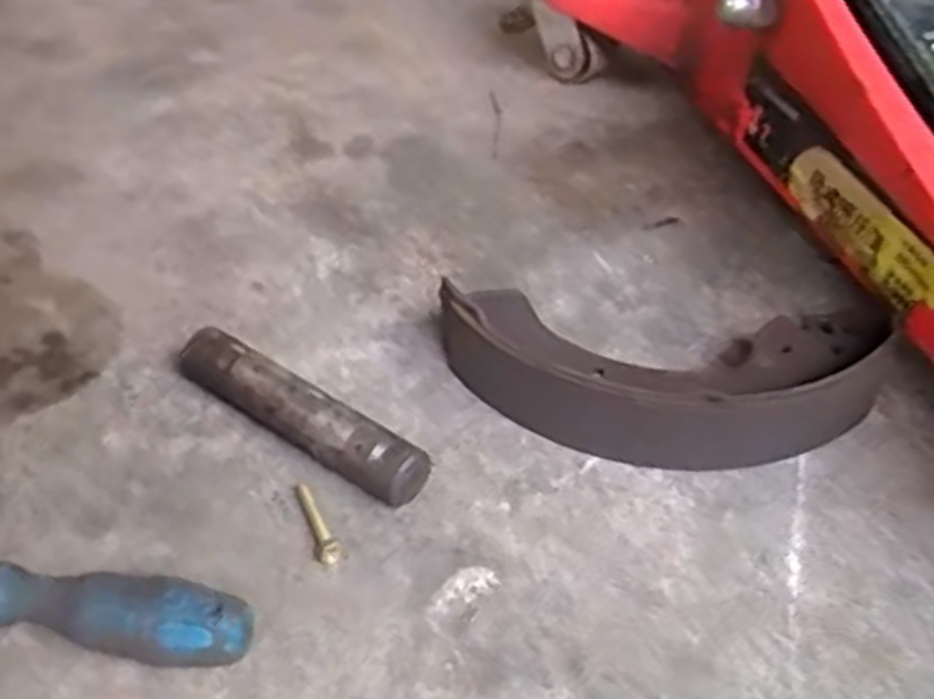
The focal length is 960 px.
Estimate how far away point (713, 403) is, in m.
0.404
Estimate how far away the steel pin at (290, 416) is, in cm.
41.5
